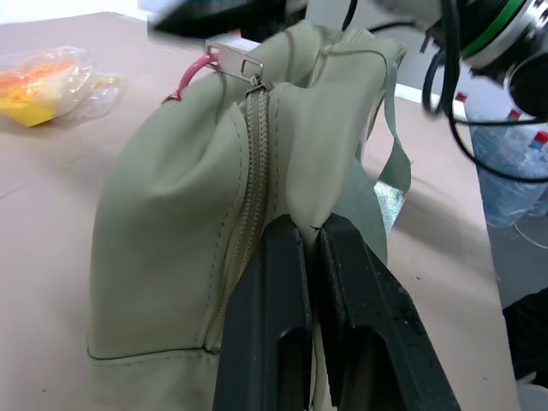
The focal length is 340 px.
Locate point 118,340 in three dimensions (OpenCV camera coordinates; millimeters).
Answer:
(-50, 43, 106)

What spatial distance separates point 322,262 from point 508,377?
0.216m

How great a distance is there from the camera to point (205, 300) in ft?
0.342

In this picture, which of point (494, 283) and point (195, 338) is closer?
point (195, 338)

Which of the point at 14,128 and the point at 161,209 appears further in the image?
the point at 14,128

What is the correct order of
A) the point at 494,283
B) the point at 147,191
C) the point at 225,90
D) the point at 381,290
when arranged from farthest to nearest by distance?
the point at 494,283 > the point at 225,90 > the point at 147,191 > the point at 381,290

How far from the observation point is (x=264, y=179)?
98mm

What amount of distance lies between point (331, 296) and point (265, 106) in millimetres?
60

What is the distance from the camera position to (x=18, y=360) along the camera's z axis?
167 mm

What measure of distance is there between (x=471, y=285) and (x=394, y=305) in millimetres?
247

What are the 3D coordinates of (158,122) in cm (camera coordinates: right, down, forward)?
(-3.8, -2.7, 10.9)

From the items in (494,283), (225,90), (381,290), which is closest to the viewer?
(381,290)

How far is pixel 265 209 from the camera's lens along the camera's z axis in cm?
10.0

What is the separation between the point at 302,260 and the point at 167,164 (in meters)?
0.054

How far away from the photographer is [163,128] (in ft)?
0.348

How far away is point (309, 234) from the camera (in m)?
0.080

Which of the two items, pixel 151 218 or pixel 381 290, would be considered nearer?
pixel 381 290

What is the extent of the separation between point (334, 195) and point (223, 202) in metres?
0.034

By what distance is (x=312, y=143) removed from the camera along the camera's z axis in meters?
0.090

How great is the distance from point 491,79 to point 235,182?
0.915 feet

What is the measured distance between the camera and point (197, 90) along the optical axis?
0.118m

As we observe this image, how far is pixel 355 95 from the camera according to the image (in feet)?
0.336

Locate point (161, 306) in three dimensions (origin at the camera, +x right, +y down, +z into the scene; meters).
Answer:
(-0.035, 0.031, 0.103)
